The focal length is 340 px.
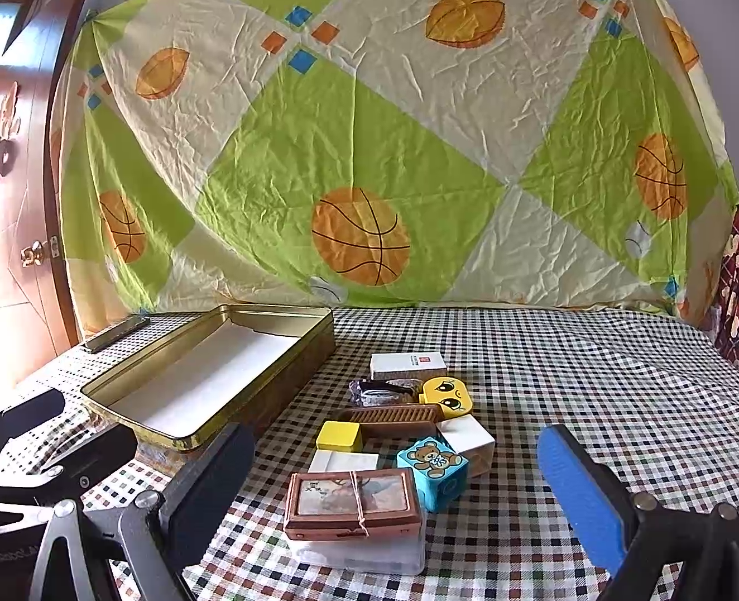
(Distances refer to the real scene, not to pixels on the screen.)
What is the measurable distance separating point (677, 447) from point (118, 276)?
37.65 inches

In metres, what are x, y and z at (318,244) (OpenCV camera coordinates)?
(-0.082, -0.089, 0.540)

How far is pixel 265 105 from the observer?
480 mm

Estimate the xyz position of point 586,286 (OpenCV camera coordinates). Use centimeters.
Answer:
(36.5, -3.0, 49.6)

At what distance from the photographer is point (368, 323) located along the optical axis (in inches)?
20.67

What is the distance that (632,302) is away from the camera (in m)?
0.484

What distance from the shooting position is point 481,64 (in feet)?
1.392

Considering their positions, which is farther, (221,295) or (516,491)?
(221,295)

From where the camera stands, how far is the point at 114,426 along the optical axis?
0.366ft

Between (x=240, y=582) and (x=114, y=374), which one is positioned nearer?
(x=240, y=582)

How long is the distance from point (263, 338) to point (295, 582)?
1.211 ft

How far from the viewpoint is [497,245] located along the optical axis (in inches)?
19.89

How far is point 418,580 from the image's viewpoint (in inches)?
5.62

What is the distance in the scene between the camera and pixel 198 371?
387 mm

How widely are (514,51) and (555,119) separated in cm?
13.3

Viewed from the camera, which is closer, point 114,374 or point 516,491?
point 516,491

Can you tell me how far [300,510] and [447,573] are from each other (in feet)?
0.299

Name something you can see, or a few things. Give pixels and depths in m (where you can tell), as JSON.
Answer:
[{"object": "white box", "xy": [407, 363], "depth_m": 0.346}, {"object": "brown framed box", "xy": [353, 501], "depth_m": 0.161}, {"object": "yellow block", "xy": [339, 436], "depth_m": 0.243}, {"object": "brown comb-like bar", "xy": [391, 418], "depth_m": 0.256}, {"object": "open gold tin box", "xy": [179, 434]}, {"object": "blue bear cube", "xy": [436, 471], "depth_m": 0.192}]
